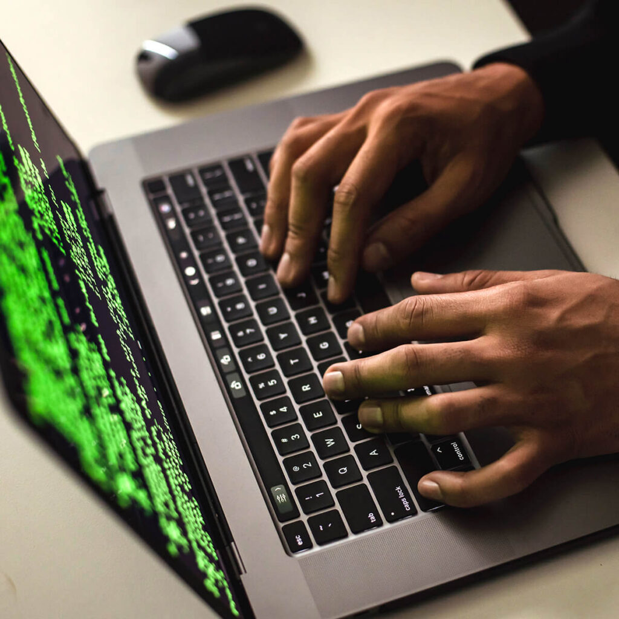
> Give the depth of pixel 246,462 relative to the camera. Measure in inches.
Around 21.0 inches.
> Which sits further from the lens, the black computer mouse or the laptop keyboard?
The black computer mouse is further.
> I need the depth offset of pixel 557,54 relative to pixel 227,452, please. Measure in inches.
Around 4.7 inches deeper.
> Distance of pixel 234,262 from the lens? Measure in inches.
About 23.8 inches.
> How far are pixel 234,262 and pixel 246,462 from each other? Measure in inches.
Roughly 5.2 inches in a straight line.
